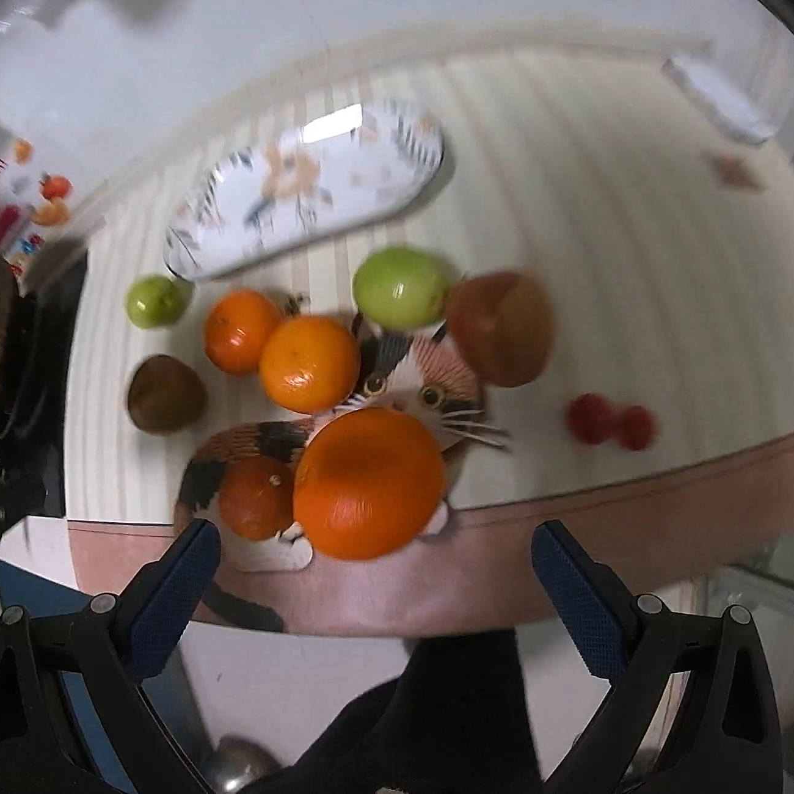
Question: If the brown fruit at pixel [498, 315] were exchanged with the large orange at pixel [372, 473], would the brown fruit at pixel [498, 315] have to travel leftward in the camera's view?
Answer: yes

Question: If a robot asked for the item further right, in the camera's view, chose wrongly, which did it take, the brown fruit at pixel [498, 315] or the large orange at pixel [372, 473]?
Answer: the large orange

